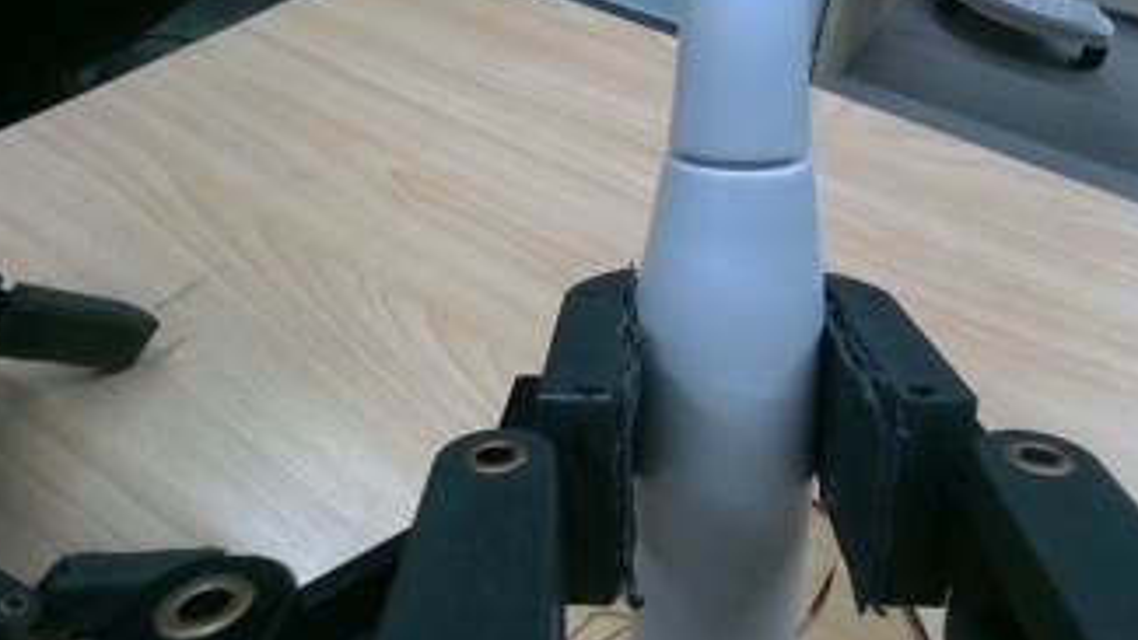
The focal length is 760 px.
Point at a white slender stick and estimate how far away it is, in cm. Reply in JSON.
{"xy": [733, 260], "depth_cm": 8.3}
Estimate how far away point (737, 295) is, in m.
0.083
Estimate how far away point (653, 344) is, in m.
0.088
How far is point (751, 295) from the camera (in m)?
0.084
